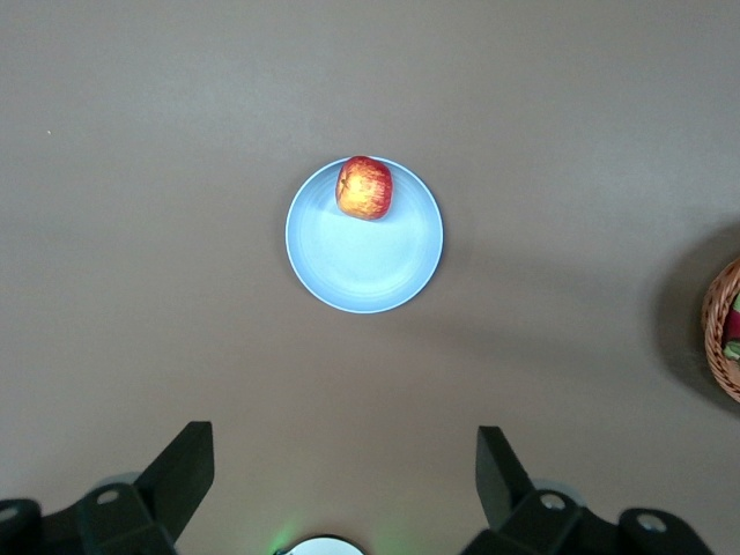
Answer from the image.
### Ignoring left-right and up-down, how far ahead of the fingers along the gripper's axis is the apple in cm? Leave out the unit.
36.8

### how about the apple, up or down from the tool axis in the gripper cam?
up

